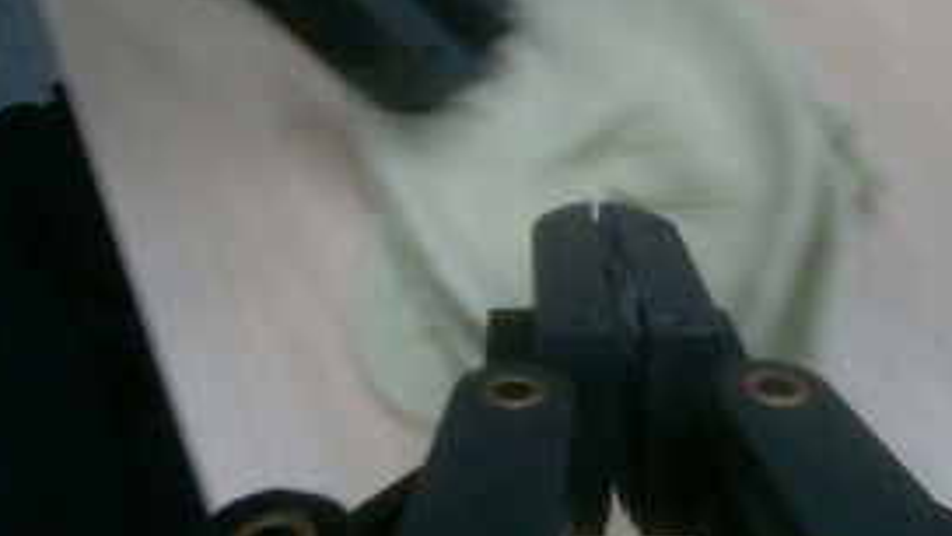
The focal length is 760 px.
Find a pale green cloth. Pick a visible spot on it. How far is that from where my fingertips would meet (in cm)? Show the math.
Where the fingertips would meet: at (587, 258), depth ≈ 11.2 cm
Pale green cloth: at (645, 106), depth ≈ 15.3 cm
Forward = object depth - fingertip depth = 15.3 - 11.2 = 4.1 cm
Right of the fingertips ≈ 1.5 cm
Down from the fingertips ≈ -2.8 cm
Total distance = √(forward² + right² + down²) = √(4.1² + 1.5² + (-2.8)²) = 5.2 cm
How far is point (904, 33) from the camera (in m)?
0.166
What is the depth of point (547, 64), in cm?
16.5
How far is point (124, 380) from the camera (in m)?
0.253
